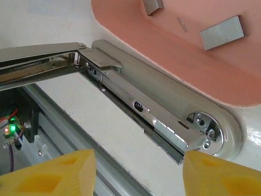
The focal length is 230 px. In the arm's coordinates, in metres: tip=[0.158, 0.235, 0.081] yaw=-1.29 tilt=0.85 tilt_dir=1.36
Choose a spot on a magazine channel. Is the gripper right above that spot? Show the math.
Magazine channel: pixel (137, 106)
Where the gripper would land: (204, 131)
Offset right in the image ≈ -0.047 m
Offset up in the image ≈ 0.007 m
Image right, in the arm's axes = (cos(yaw), sin(yaw)) = (cos(-1.29), sin(-1.29)) = (0.277, -0.961)
Image up, in the arm's axes = (-sin(yaw), cos(yaw)) = (0.961, 0.277)
Move = offset right * image right + offset up * image up = -0.047 * (0.277, -0.961) + 0.007 * (0.961, 0.277) = (-0.006, 0.047) m
New position = tip + move = (0.158, 0.235) + (-0.006, 0.047) = (0.152, 0.282) m
Length of the move = sqrt((-0.006)^2 + 0.047^2) = 0.047 m
Lined up (within 0.02 m)? 0.047 >= 0.02, so no
